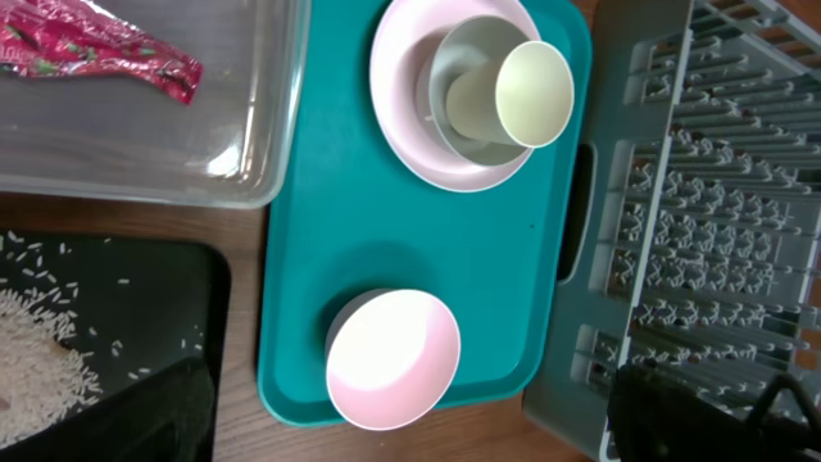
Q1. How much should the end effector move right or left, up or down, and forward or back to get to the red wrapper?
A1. 19.3 centimetres left, 6.8 centimetres up and 18.3 centimetres forward

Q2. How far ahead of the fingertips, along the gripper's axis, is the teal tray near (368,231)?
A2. Roughly 25.6 centimetres

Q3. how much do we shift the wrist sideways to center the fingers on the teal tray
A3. 3.8 centimetres left

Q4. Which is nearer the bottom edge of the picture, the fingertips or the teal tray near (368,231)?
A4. The fingertips

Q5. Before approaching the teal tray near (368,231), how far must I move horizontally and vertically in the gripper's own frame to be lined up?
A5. 3.8 centimetres left and 8.7 centimetres down

